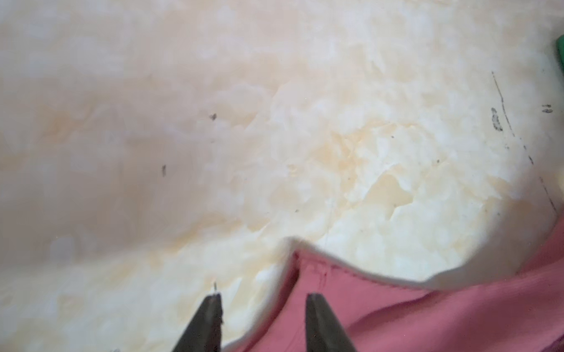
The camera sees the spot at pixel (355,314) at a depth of 0.194 metres.
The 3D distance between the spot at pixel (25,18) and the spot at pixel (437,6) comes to 0.362 metres.
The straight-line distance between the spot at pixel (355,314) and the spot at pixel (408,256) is 0.059 metres.
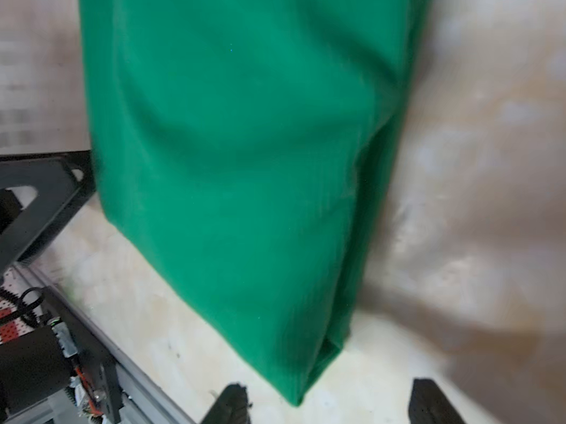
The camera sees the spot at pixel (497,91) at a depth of 0.070 metres.
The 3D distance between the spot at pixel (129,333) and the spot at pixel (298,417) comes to 0.180 metres.
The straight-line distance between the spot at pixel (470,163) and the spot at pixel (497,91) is 0.015 metres.
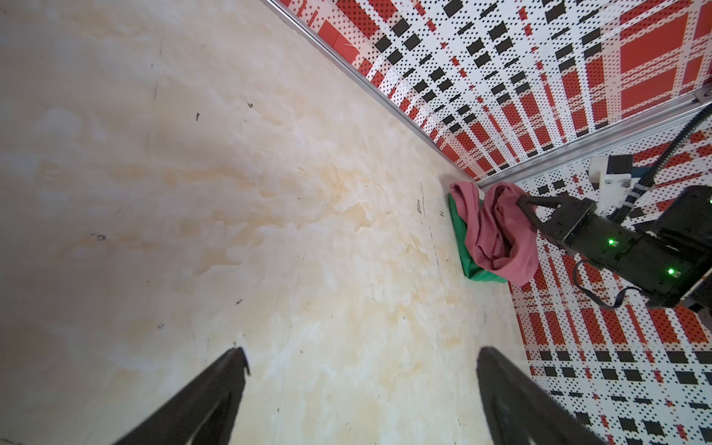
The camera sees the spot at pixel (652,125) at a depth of 0.526 metres.
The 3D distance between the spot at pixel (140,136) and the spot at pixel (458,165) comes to 0.647 metres.
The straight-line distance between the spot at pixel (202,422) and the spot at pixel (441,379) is 0.302 metres.
